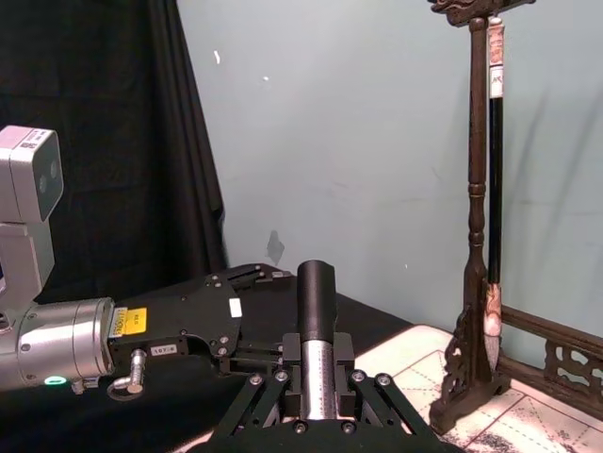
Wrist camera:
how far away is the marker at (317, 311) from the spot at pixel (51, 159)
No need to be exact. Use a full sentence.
The marker at (317, 311) lies at a distance from the spot at pixel (51, 159) of about 17 cm.
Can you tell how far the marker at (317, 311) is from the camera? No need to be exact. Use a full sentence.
The depth of the marker at (317, 311) is 16 cm.
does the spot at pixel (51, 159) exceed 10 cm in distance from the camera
Yes
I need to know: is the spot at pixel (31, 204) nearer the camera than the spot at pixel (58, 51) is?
Yes
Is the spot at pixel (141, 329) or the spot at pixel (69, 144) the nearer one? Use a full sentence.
The nearer to the camera, of the spot at pixel (141, 329) and the spot at pixel (69, 144), is the spot at pixel (141, 329).
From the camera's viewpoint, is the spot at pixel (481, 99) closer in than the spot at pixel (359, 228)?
Yes
